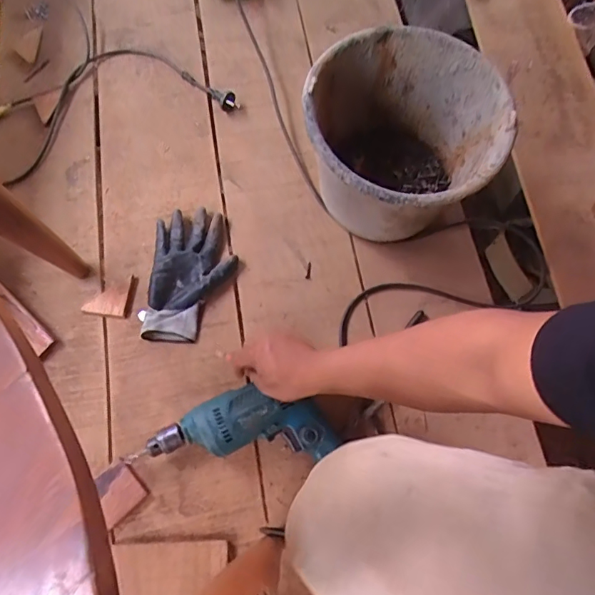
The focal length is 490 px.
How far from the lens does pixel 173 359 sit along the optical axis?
716mm

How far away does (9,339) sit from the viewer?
25.8 cm

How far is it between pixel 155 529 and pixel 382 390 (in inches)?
14.43

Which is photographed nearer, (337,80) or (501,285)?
(337,80)

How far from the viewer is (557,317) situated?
1.101 ft

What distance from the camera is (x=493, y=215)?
1.39 metres

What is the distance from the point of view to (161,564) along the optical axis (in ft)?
1.98

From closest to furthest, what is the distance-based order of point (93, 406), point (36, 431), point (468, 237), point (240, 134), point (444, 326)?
point (36, 431) < point (444, 326) < point (93, 406) < point (468, 237) < point (240, 134)

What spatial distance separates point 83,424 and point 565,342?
61.0 cm

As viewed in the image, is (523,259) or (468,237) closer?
(468,237)

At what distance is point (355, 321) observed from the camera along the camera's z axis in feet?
2.41

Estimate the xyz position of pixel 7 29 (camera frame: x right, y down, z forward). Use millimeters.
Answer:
(-549, -507, 920)

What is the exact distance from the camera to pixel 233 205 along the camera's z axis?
80.6 centimetres

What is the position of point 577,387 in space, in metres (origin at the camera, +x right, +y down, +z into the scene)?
(0.172, 0.055, 0.298)

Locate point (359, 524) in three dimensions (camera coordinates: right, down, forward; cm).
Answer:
(4.0, 14.5, 31.0)

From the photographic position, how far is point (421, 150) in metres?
0.81

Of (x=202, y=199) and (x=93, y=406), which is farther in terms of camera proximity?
(x=202, y=199)

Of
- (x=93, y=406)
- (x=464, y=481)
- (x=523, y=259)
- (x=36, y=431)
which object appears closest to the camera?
(x=36, y=431)

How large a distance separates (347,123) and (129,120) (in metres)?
0.39

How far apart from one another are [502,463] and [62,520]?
0.29 metres

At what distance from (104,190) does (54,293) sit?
195 mm

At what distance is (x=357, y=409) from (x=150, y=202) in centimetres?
47.7

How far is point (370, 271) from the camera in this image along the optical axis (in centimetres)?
76.2
